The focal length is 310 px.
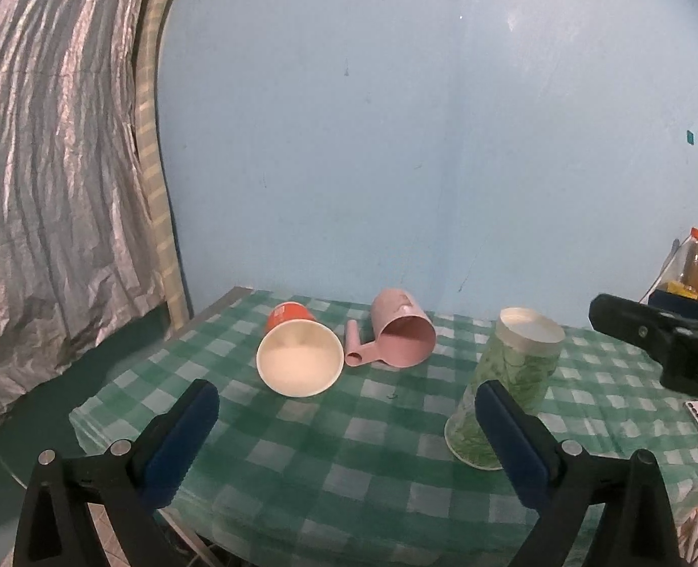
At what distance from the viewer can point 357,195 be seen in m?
0.48

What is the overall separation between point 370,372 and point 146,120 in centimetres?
58.3

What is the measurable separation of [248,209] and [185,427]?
0.49 m

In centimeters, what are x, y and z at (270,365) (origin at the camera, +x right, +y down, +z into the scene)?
(-8.1, 8.4, 30.8)

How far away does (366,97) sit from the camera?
423 mm

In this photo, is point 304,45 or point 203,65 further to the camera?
point 203,65

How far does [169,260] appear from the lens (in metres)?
0.51

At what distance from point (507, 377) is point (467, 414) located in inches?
2.28

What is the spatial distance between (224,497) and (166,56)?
29.21 inches

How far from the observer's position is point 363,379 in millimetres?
346

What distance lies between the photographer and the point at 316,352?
325mm

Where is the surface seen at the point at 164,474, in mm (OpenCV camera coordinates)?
(-49, 50, 60)

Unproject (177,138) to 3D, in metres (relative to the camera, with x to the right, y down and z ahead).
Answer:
(-0.333, -0.286, 0.493)

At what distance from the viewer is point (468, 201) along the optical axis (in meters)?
0.45

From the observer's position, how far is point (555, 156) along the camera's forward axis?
396 millimetres

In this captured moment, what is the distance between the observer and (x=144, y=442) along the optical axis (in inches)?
2.43

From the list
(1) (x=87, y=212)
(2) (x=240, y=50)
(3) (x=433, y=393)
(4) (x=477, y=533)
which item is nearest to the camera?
(4) (x=477, y=533)

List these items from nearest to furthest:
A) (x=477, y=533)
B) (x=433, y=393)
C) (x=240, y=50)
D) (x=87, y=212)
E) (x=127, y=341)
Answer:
1. (x=477, y=533)
2. (x=433, y=393)
3. (x=87, y=212)
4. (x=240, y=50)
5. (x=127, y=341)

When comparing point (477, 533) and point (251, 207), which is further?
point (251, 207)

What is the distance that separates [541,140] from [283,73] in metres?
0.43

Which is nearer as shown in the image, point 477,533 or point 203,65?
point 477,533

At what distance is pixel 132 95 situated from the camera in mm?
401

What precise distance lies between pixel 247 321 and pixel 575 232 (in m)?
0.57
